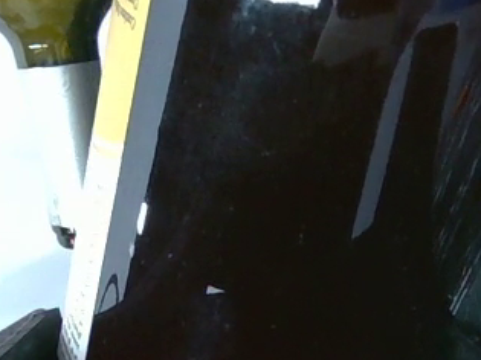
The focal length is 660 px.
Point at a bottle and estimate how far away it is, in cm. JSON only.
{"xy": [358, 6], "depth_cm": 7.7}
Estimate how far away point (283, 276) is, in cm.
9.6
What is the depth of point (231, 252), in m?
0.093
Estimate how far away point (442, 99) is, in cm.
8.6
